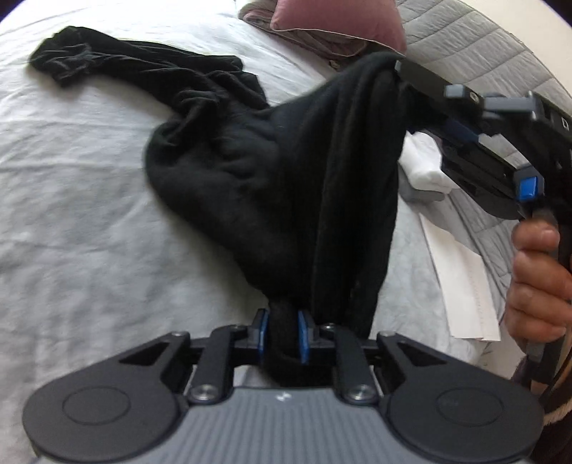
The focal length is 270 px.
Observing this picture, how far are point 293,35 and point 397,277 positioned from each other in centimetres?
84.9

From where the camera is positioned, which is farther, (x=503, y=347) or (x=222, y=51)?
(x=503, y=347)

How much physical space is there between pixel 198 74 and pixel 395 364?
0.985 feet

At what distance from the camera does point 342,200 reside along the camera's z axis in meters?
0.125

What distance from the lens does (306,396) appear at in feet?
0.200

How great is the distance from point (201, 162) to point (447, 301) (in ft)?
1.279

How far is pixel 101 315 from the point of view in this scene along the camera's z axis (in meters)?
0.122

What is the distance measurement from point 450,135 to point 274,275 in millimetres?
138

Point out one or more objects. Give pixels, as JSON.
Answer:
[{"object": "soft black knit garment", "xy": [250, 160]}]

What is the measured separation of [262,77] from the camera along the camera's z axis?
1.286 ft

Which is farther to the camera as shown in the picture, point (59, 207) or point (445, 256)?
point (445, 256)

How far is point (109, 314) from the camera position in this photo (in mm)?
125

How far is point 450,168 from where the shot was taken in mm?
147

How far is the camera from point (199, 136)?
0.207 m

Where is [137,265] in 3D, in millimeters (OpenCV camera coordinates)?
(-90, 8, 148)

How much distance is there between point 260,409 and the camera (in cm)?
5.6

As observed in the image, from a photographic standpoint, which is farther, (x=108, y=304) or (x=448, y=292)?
(x=448, y=292)

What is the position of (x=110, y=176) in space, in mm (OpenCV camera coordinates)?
(-127, -55, 162)
